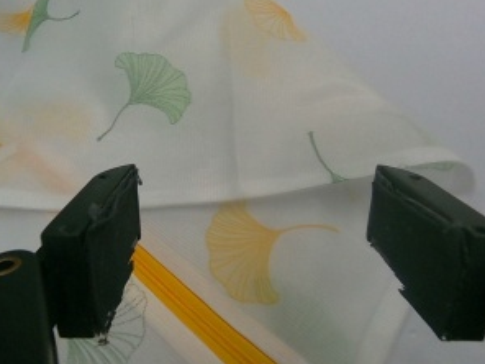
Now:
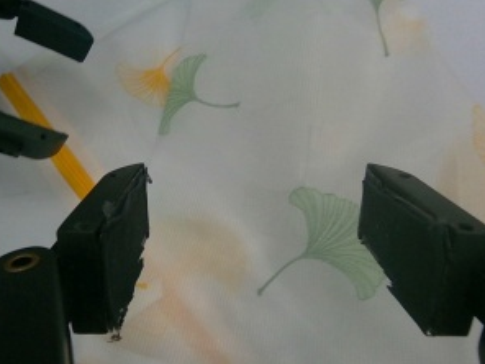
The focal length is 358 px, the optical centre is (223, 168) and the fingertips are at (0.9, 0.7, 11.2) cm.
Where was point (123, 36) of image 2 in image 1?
out of view
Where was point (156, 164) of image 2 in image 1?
[21, 73]
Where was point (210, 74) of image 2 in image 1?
out of view
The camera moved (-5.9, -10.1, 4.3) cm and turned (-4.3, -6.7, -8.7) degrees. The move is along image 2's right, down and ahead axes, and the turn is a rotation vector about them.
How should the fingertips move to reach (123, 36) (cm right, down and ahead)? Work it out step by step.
In image 1: out of view, so can't triangulate
Depth by eye ≈ 26.7 cm
Right of the camera = (x - centre x) · depth / focal length = (123 - 223) · 26.7 / 358 = -7.5 cm
Down from the camera = (y - centre y) · depth / focal length = (36 - 168) · 26.7 / 358 = -9.8 cm
From the fingertips = (right, down, depth) - fingertips = (-7.5, -9.8, 26.7) - (0.9, 0.7, 11.2) = (-8.4, -10.5, 15.5) cm
Is that point where the fingertips would close? no
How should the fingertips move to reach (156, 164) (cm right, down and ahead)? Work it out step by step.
In image 1: (21, 73)
Lens distortion: small
Corrected for the turn = (21, 73) rotated by (4.3, 6.7, 8.7) degrees = (86, 24)
Shift in y = 24 - 164 = -140 px
Pixels from centre = 24 - 168 = -144 px
Depth = (focal length · move down - pixels from centre · move ahead) / shift = (358 · (-10.1) - (-144) · 4.3) / (-140) = (-3615.8 - (-619.2)) / (-140) = -2996.6 / (-140) = 21.4 cm
Right of the camera = (x - centre x) · depth / focal length = (156 - 223) · 21.4 / 358 = -4.0 cm
Down from the camera = (y - centre y) · depth / focal length = (164 - 168) · 21.4 / 358 = -0.2 cm
From the fingertips = (right, down, depth) - fingertips = (-4.0, -0.2, 21.4) - (0.9, 0.7, 11.2) = (-4.9, -0.9, 10.2) cm
Is that point where the fingertips would close? no
